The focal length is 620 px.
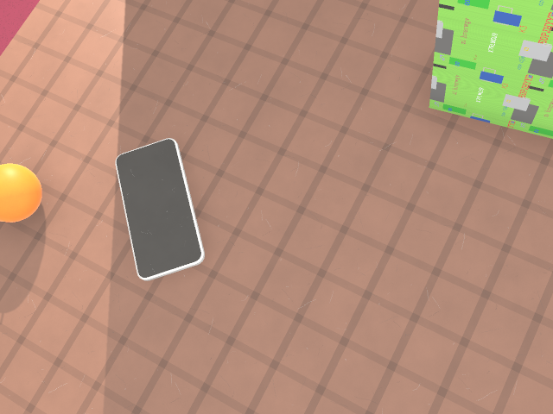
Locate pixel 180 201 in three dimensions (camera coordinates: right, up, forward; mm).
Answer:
(-107, 6, 693)

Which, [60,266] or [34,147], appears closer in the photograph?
[60,266]

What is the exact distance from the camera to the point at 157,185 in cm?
70.4

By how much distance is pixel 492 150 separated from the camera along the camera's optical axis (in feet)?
2.144

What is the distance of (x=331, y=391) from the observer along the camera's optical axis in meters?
0.605

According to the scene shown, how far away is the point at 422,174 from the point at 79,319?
40.1cm

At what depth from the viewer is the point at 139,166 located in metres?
0.716

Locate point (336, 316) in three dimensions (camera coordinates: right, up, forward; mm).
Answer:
(61, -112, 627)

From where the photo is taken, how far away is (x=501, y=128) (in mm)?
660

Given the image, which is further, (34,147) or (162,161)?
(34,147)

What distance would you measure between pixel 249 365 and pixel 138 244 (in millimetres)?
180

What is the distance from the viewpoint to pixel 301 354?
0.622 metres

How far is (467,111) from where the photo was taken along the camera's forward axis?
659 millimetres

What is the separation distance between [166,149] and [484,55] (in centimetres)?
36.1

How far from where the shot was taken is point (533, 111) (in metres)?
0.610

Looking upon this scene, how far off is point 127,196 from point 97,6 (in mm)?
279
